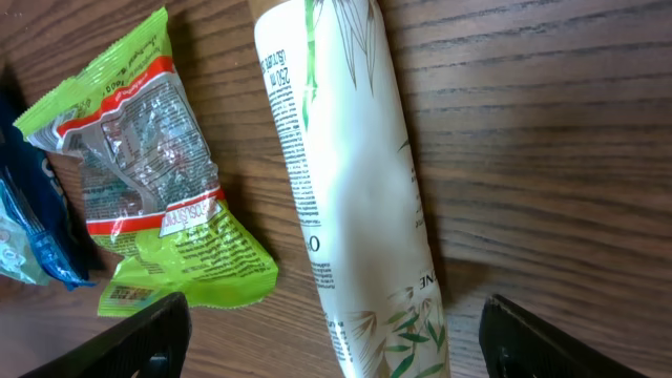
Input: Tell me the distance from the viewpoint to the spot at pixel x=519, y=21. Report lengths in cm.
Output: Roughly 12.5 cm from the viewpoint.
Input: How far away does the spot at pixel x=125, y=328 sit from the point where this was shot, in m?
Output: Estimated at 0.071 m.
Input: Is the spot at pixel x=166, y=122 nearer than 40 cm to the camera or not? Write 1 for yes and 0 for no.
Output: 1
